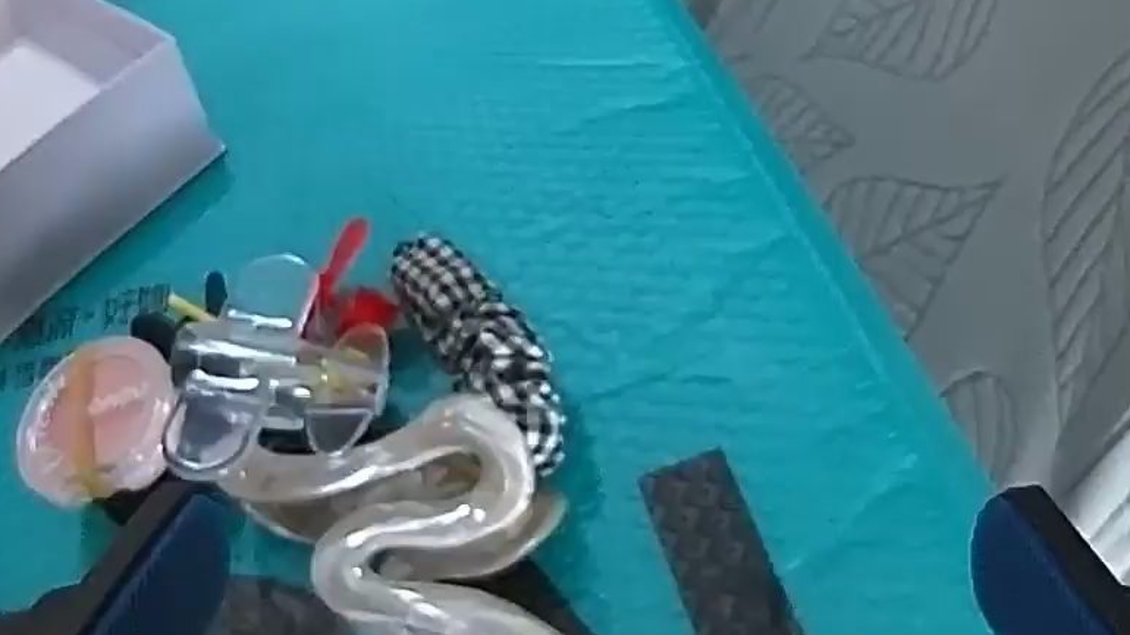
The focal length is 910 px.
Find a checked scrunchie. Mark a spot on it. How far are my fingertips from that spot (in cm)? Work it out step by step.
Where the fingertips would meet: at (608, 474), depth ≈ 12.9 cm
Checked scrunchie: at (470, 326), depth ≈ 24.0 cm
Ahead = object depth - fingertip depth = 24.0 - 12.9 = 11.1 cm
Right of the fingertips ≈ -3.6 cm
Down from the fingertips ≈ -0.9 cm
Total distance = √(ahead² + right² + down²) = √(11.1² + (-3.6)² + (-0.9)²) = 11.7 cm
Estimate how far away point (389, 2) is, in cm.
40.6
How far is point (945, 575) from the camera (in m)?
0.200
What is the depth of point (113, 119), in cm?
30.2
